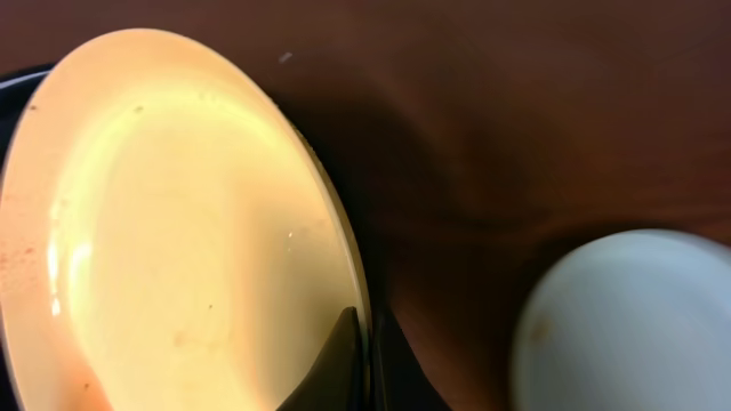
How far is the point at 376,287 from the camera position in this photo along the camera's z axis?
24.4 centimetres

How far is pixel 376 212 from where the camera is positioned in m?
0.26

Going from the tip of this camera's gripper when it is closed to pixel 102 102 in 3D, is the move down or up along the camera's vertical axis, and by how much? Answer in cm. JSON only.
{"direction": "up", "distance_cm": 7.1}

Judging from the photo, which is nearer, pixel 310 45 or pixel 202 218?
pixel 202 218

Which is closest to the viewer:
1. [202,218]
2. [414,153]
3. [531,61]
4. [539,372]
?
[202,218]

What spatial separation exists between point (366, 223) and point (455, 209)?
0.210 feet

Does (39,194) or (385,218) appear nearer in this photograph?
(39,194)

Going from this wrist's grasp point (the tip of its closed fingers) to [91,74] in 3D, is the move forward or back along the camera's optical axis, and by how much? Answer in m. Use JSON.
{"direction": "forward", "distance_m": 0.031}

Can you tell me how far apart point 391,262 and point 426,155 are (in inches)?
3.31

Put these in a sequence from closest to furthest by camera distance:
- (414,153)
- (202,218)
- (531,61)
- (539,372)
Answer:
(202,218), (539,372), (414,153), (531,61)

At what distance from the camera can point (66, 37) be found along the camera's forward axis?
0.29m

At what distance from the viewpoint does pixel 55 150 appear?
137mm

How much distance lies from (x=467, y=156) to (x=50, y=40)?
342mm

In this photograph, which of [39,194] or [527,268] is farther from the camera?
[527,268]

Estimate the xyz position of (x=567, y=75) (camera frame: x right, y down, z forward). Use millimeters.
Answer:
(169, -106, 304)

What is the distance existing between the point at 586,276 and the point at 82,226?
0.28 m

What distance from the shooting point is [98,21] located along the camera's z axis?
0.30 metres

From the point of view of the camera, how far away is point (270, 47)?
11.82 inches

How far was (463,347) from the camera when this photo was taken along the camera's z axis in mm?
234

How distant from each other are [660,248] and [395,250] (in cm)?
17.9

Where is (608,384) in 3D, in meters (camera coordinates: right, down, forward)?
(0.154, 0.113, 0.230)

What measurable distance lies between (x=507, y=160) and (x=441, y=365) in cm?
15.3

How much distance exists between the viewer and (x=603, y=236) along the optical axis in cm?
26.1

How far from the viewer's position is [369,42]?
306 millimetres

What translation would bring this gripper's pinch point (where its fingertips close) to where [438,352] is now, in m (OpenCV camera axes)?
(0.048, 0.058, 0.138)

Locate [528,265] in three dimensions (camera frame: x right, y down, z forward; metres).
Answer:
(0.113, 0.042, 0.252)

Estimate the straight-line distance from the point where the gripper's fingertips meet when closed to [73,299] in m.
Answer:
0.13
